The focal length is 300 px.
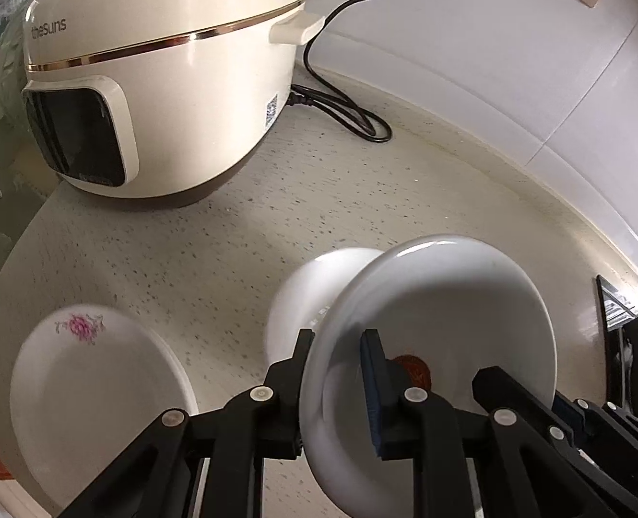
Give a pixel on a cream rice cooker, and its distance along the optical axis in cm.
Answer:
(160, 74), 10.7 cm

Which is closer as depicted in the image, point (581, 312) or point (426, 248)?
point (426, 248)

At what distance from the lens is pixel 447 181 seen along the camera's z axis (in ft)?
0.974

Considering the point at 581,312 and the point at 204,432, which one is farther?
the point at 581,312

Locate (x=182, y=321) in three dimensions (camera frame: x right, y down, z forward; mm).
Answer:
(-90, 41, 176)

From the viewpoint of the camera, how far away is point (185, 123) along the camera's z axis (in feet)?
0.456

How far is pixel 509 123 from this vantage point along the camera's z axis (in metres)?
0.269

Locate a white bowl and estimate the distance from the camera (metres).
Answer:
(448, 314), 0.142 metres

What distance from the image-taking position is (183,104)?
128 mm

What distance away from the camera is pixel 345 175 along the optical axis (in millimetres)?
269

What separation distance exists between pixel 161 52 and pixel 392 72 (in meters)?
0.266

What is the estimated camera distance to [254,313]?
0.191 metres

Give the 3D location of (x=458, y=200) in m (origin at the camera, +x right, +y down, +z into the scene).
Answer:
(0.149, -0.064, 0.288)

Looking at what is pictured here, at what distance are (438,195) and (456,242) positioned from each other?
0.633 ft

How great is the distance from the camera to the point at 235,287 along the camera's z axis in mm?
197

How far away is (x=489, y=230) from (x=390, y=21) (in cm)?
25.3

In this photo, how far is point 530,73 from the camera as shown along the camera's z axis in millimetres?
213

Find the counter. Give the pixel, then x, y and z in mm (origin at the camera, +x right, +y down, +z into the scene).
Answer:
[439,180], at (130, -86, 295)

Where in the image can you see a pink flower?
[83, 328]

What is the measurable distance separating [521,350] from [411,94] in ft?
0.963

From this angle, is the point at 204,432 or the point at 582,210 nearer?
the point at 204,432
